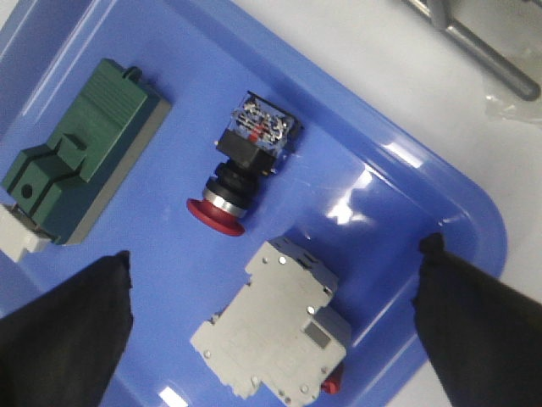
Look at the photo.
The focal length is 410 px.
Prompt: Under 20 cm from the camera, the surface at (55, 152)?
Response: No.

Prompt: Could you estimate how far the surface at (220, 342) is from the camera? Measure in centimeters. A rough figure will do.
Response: Roughly 22 cm.

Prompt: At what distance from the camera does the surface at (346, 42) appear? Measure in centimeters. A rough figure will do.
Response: It's 25 cm away.

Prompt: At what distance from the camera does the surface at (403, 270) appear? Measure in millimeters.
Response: It's roughly 234 mm from the lens.

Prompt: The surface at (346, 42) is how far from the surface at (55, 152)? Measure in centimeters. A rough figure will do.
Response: About 19 cm.

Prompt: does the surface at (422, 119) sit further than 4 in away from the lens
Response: Yes.

